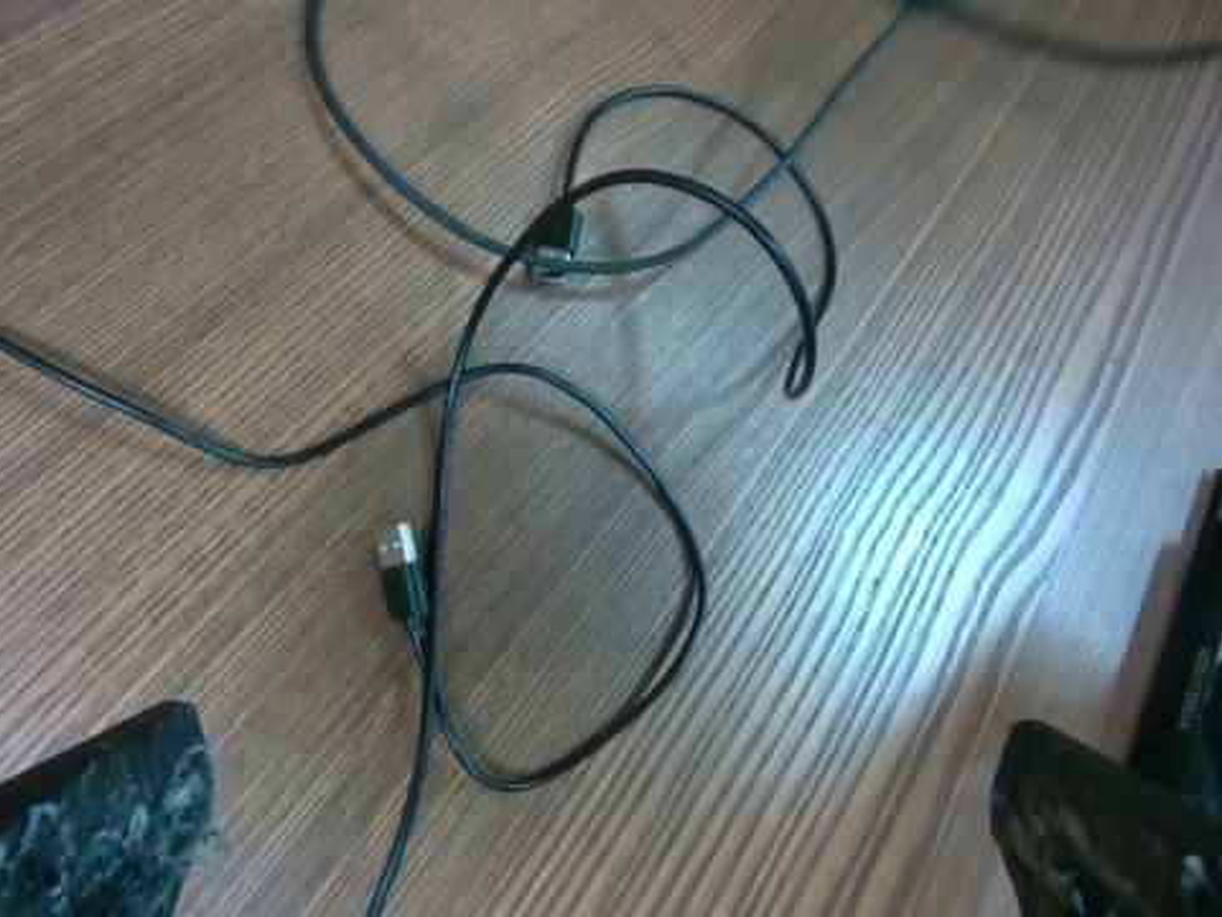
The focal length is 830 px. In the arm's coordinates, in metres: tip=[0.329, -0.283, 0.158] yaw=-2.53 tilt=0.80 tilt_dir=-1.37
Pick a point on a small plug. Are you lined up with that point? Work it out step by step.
Small plug: pixel (563, 230)
Spot straight below the gripper: (388, 709)
Error right in the image ≈ 0.050 m
Error up in the image ≈ 0.171 m
Image right, in the arm's axes = (cos(yaw), sin(yaw)) = (cos(-2.53), sin(-2.53)) = (-0.819, -0.574)
Image up, in the arm's axes = (-sin(yaw), cos(yaw)) = (0.574, -0.819)
Move = error right × image right + error up × image up = 0.050 × (-0.819, -0.574) + 0.171 × (0.574, -0.819) = (0.057, -0.169) m
Goal = tip + move = (0.329, -0.283) + (0.057, -0.169) = (0.386, -0.452) m
Distance to move = √(0.057² + (-0.169)²) = 0.178 m
Lined up (within 0.02 m)? 0.178 ≥ 0.02, so no
